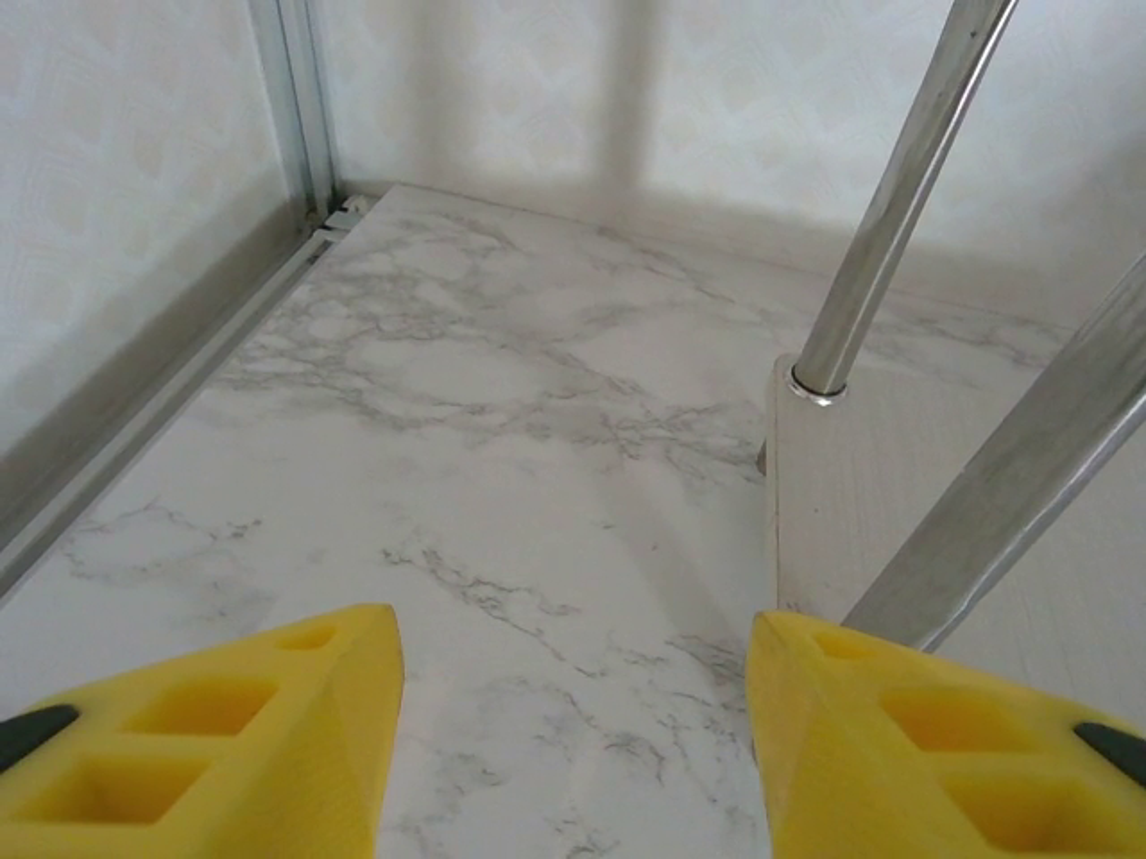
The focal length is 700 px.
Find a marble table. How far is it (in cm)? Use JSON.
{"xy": [502, 394], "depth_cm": 41.7}
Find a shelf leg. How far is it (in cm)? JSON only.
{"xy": [887, 197], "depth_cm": 27.6}
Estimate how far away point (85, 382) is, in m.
0.41
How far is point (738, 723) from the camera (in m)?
0.29
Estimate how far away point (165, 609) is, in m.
0.31
